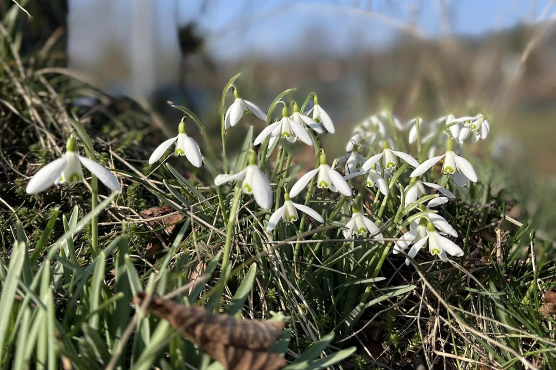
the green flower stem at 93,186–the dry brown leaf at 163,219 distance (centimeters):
11.5
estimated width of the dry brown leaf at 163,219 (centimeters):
1.3
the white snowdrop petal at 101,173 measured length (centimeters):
2.1
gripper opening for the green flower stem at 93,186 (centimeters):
0.3
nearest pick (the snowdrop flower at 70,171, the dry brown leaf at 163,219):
snowdrop flower
